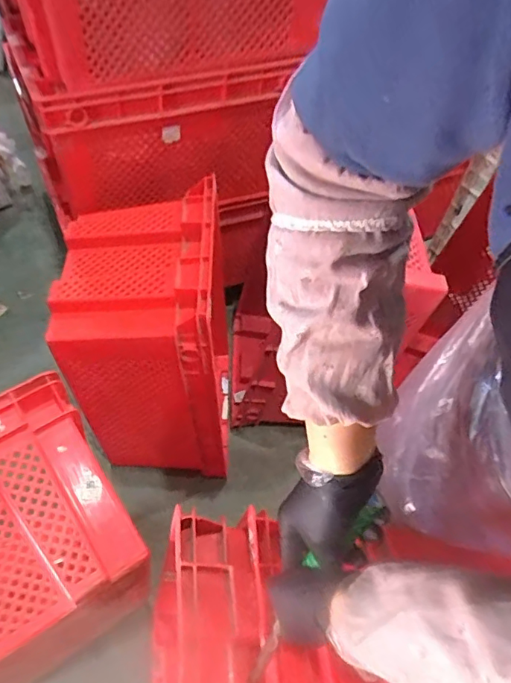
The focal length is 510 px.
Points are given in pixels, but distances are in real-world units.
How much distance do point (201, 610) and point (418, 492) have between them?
0.296 meters

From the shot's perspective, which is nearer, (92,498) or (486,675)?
(486,675)

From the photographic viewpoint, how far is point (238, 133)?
131.5 centimetres

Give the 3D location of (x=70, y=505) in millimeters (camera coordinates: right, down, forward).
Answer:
(-264, 236, 663)

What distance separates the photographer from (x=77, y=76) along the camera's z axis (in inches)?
39.51

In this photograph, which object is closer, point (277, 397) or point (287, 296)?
point (287, 296)

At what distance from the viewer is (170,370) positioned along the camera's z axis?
0.990m

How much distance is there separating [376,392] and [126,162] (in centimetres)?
100.0

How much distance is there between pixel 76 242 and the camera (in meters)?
1.094

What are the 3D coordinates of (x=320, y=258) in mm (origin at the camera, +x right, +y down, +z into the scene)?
(38, -49, 344)

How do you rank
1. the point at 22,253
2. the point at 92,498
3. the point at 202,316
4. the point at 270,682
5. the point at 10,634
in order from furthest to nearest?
the point at 22,253 > the point at 202,316 > the point at 92,498 > the point at 10,634 > the point at 270,682

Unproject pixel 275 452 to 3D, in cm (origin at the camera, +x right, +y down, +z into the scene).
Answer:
(4.8, 32.4, 141.1)

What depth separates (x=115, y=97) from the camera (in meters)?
1.074

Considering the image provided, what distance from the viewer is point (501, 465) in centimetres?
44.0

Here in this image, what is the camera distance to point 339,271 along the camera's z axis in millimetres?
344

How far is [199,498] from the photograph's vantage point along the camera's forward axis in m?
1.304

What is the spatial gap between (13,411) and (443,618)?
0.627 meters

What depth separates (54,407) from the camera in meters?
0.764

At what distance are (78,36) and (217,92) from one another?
31.3 centimetres

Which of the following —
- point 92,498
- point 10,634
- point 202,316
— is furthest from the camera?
point 202,316

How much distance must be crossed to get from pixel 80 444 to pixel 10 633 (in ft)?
0.913

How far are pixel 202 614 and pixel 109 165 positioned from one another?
38.83 inches

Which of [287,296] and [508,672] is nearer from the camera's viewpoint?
[508,672]
